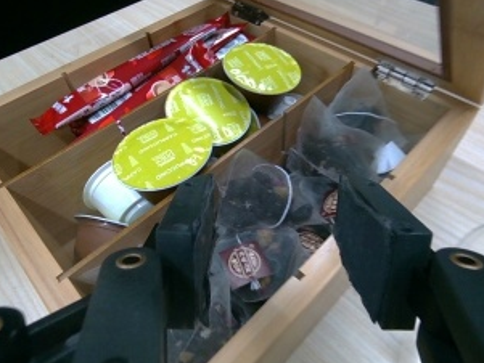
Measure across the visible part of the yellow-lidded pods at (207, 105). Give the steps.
True span ≈ 5.2 cm
Edges: (176, 87), (246, 129)
Apparent span = √((246 − 176)² + (129 − 87)²) = 82 px
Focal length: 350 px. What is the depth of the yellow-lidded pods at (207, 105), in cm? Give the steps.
Distance from the camera = focal length × true span / apparent span = 350 × 5.2 / 82 = 22.2 cm
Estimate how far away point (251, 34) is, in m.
0.28
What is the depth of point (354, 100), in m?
0.21
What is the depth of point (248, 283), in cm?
15.7
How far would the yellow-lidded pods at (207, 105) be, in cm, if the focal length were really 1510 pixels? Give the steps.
Distance from the camera = focal length × true span / apparent span = 1510 × 5.2 / 82 = 95.8 cm
